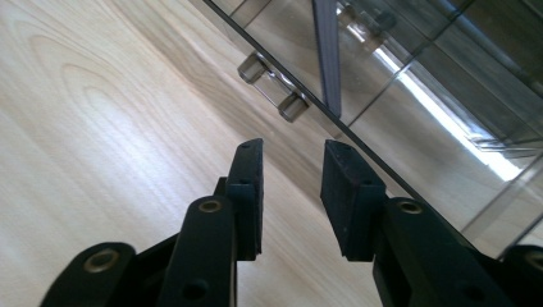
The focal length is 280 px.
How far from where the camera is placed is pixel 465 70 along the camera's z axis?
0.17m

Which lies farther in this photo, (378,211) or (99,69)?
(99,69)

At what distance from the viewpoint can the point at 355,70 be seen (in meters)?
0.17

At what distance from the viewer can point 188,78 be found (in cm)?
17.4

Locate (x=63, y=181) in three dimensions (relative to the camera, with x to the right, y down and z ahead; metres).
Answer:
(-0.128, 0.017, 0.171)

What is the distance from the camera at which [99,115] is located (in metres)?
0.17

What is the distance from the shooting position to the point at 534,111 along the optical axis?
16.5 centimetres

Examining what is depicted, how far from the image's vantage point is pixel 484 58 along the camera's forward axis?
0.17 m

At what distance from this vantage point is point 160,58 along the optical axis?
0.18m

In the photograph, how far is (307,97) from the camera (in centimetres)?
12.1

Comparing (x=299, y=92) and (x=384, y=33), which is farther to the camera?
(x=384, y=33)

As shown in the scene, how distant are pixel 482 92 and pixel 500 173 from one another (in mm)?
49

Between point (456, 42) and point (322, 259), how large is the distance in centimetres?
15.6

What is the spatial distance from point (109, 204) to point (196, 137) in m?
0.07

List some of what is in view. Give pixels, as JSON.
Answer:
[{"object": "small clear cylindrical handle", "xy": [273, 86]}]

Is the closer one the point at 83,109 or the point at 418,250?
the point at 418,250

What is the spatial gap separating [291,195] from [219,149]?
5.1 centimetres

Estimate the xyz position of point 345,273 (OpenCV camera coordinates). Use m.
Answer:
(0.043, 0.070, 0.161)
